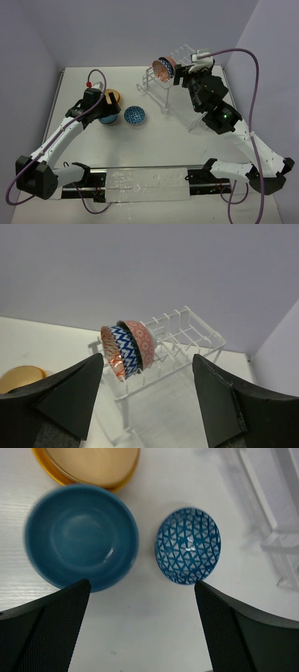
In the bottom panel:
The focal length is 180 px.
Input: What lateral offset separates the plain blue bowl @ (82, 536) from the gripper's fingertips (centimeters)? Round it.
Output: 8cm left.
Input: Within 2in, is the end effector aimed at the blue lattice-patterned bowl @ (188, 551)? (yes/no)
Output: No.
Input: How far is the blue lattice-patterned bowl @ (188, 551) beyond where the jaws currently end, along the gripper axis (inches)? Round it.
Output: ~5in.
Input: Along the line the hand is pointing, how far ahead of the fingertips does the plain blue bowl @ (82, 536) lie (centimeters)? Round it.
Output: ~9cm.
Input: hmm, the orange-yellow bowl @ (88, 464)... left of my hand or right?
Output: Left.
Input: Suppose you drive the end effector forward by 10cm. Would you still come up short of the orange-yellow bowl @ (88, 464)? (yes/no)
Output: Yes.
